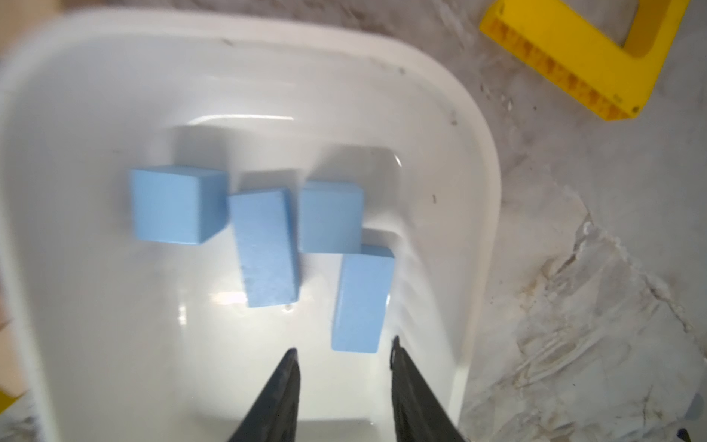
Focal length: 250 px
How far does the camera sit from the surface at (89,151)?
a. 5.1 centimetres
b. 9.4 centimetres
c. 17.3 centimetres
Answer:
b. 9.4 centimetres
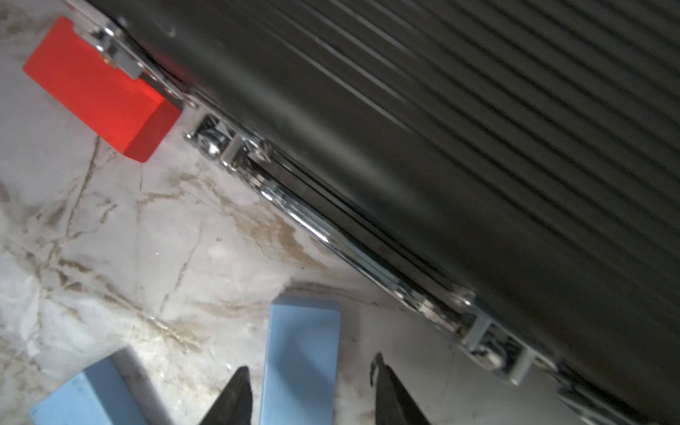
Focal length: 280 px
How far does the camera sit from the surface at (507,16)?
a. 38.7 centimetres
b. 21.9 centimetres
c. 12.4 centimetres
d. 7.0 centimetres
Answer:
d. 7.0 centimetres
